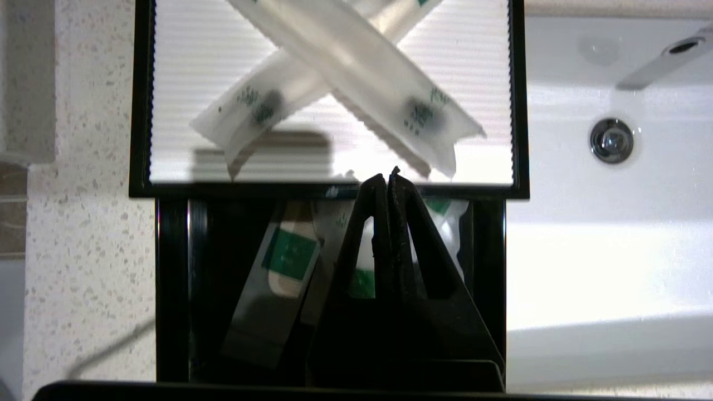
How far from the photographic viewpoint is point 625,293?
1.411ft

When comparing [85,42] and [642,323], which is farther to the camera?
[642,323]

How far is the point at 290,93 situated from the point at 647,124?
490 millimetres

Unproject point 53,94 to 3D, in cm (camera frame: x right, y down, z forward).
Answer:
(-20.7, -7.6, 24.6)

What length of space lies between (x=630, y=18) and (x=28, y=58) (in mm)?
473

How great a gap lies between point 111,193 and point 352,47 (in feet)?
0.622

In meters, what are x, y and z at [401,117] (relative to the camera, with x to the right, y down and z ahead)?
(0.024, -0.046, 0.190)

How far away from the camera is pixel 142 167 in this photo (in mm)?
185

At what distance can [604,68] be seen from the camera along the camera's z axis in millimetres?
402

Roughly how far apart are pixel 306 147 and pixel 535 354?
0.359m

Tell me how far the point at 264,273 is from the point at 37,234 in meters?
0.155

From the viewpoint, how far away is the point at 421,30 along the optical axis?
0.215m

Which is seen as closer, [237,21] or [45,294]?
[237,21]

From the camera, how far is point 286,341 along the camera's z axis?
0.788 ft

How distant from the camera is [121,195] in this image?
24.8 centimetres

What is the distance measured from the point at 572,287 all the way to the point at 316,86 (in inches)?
15.52

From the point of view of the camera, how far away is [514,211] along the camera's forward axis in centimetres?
43.9

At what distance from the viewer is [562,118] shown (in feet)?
1.493

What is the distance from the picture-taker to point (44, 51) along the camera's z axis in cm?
23.9

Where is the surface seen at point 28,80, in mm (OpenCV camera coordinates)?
(-205, -78, 226)

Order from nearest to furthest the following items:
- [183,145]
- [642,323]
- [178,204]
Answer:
[183,145] → [178,204] → [642,323]

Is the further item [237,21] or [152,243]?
[152,243]

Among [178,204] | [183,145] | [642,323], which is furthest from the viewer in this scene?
[642,323]
